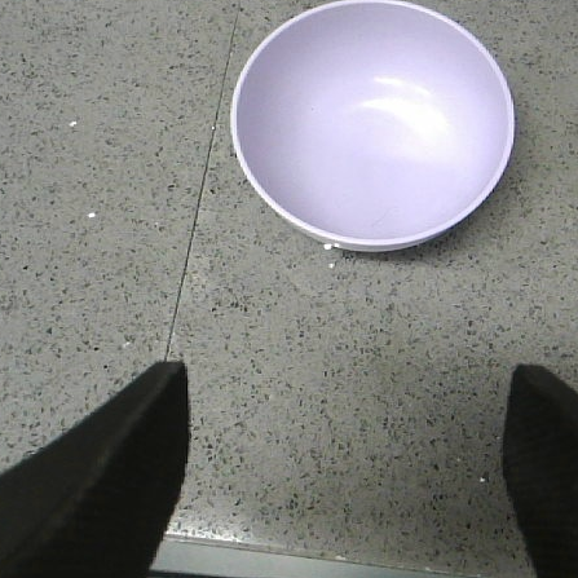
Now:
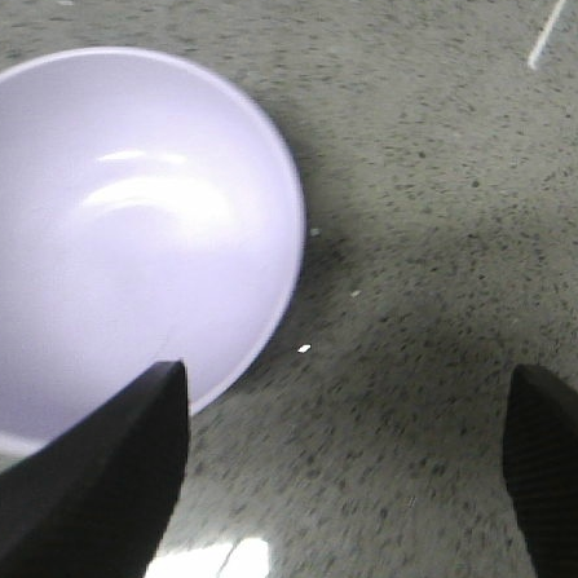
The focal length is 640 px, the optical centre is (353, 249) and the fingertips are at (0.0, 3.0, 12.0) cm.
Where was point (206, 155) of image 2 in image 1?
[449, 94]
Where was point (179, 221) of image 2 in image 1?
[412, 136]
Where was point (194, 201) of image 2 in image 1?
[429, 125]
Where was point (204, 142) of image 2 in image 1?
[452, 84]
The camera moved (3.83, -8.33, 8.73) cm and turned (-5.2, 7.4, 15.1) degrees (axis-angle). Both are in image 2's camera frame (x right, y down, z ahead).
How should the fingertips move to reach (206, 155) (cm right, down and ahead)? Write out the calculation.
Same point in image 1: (449, 94)
Lens distortion: small
Without the rotation = (449, 94) rotated by (5.2, -7.4, -15.1) degrees = (316, 23)
Parallax in y = 23 - 155 = -132 px
Pixels from centre = 23 - 249 = -226 px
Depth = (focal length × move down - pixels from centre × move ahead) / parallax = (640 × (-8.33) - (-226) × 8.73) / (-132) = (-5331.2 - (-1972.98)) / (-132) = -3358.22 / (-132) = 25.4 cm
Right of the camera = (x - centre x) × depth / focal length = (206 - 353) × 25.4 / 640 = -5.8 cm
Down from the camera = (y - centre y) × depth / focal length = (155 - 249) × 25.4 / 640 = -3.7 cm
Offset = (right, down, depth) - fingertips = (-5.8, -3.7, 25.4) - (0.0, 3.0, 12.0) = (-5.8, -6.7, 13.4) cm
Between the fingers? no
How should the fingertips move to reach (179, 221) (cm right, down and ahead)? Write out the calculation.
Same point in image 1: (412, 136)
Lens distortion: small
Without the rotation = (412, 136) rotated by (5.2, -7.4, -15.1) degrees = (291, 75)
Parallax in y = 75 - 221 = -146 px
Pixels from centre = 75 - 249 = -174 px
Depth = (focal length × move down - pixels from centre × move ahead) / parallax = (640 × (-8.33) - (-174) × 8.73) / (-146) = (-5331.2 - (-1519.02)) / (-146) = -3812.18 / (-146) = 26.1 cm
Right of the camera = (x - centre x) × depth / focal length = (179 - 353) × 26.1 / 640 = -7.1 cm
Down from the camera = (y - centre y) × depth / focal length = (221 - 249) × 26.1 / 640 = -1.1 cm
Offset = (right, down, depth) - fingertips = (-7.1, -1.1, 26.1) - (0.0, 3.0, 12.0) = (-7.1, -4.1, 14.1) cm
Between the fingers? no
